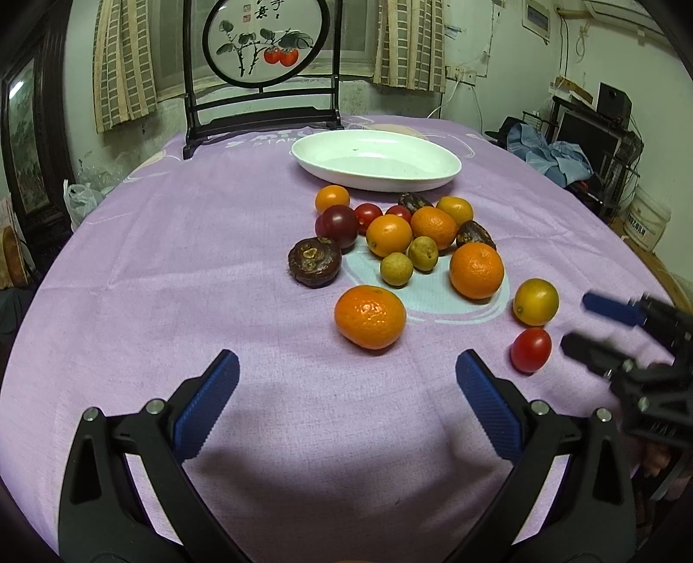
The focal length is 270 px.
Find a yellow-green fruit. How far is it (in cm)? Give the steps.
Position in the image: (422, 253)
Edges: (409, 248), (438, 258)
Apparent span = √((438 − 409)² + (258 − 248)²) = 31 px
Physical span ≈ 2.5 cm
Depth = focal length × physical span / apparent span = 270 × 2.5 / 31 = 21.8 cm
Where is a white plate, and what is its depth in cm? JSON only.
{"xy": [362, 159], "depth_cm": 41.0}
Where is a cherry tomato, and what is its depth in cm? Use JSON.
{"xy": [530, 351], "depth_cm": 13.5}
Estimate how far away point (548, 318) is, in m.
0.16
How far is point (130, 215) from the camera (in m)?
0.27
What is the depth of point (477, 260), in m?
0.18
